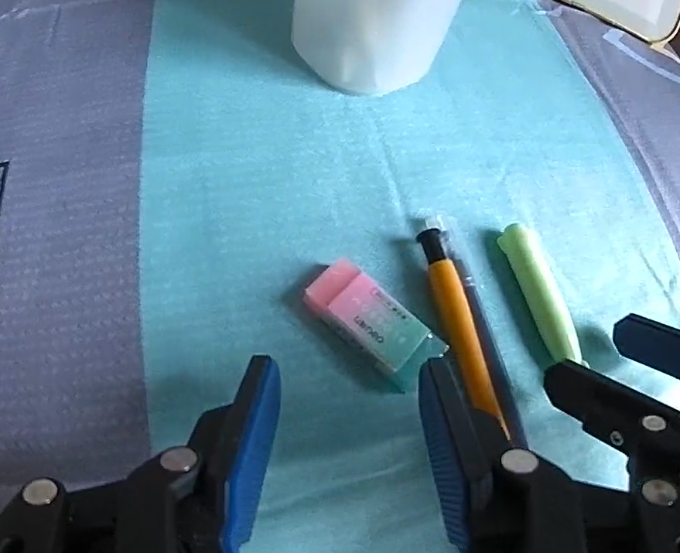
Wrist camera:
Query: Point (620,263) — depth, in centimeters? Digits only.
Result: 19.4
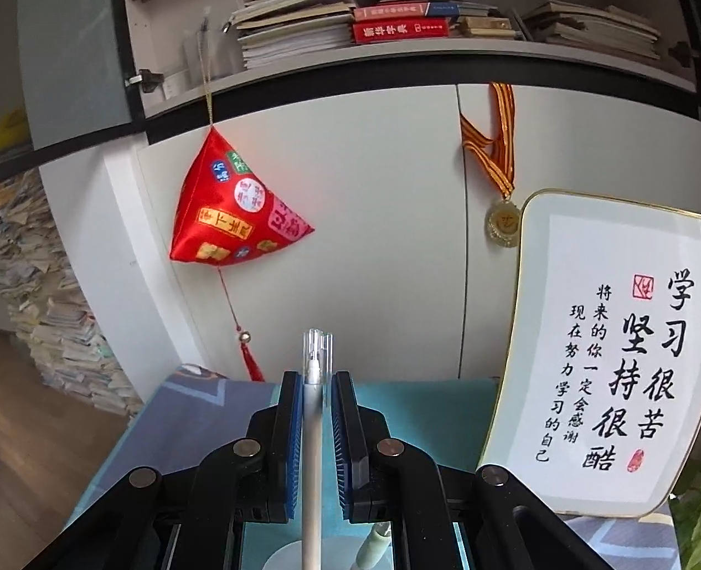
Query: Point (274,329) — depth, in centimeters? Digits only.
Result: 61.4
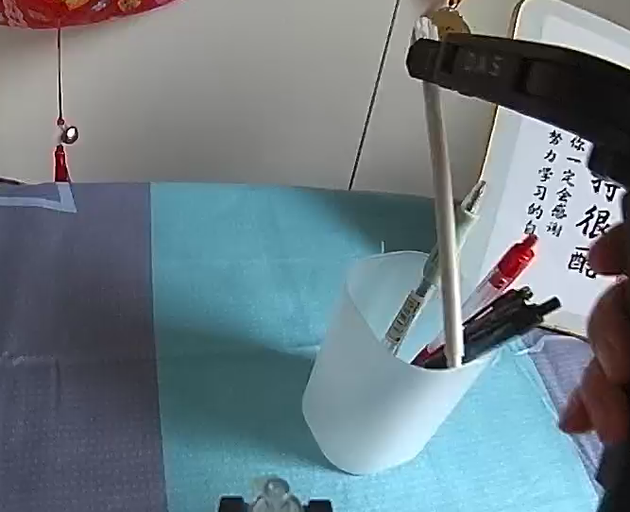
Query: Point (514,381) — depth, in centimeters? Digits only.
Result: 36.5
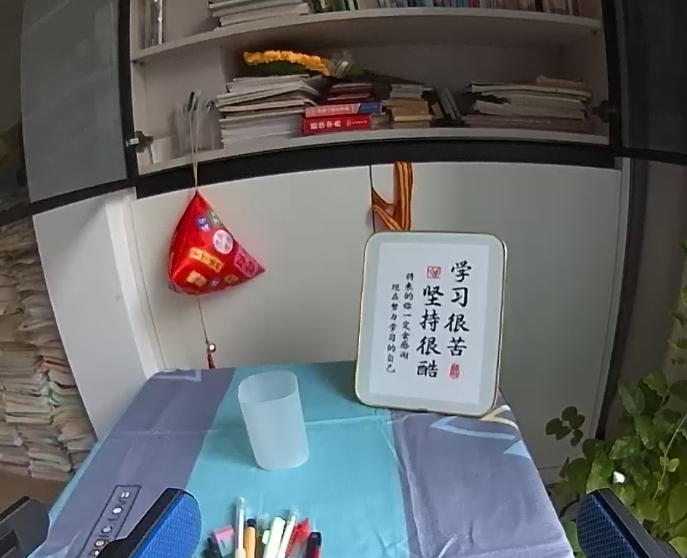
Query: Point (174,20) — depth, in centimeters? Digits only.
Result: 85.4
